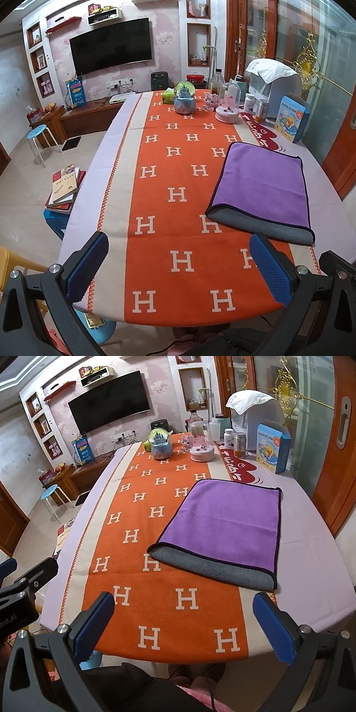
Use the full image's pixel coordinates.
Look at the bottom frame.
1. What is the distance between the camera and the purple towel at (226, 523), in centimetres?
42.1
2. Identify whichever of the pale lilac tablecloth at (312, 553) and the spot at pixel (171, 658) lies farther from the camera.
pale lilac tablecloth at (312, 553)
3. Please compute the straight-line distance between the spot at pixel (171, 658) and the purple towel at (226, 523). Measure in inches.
13.4
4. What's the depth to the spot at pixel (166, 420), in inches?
70.7
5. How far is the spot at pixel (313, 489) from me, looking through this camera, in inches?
19.8
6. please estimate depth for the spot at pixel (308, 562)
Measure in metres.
0.310
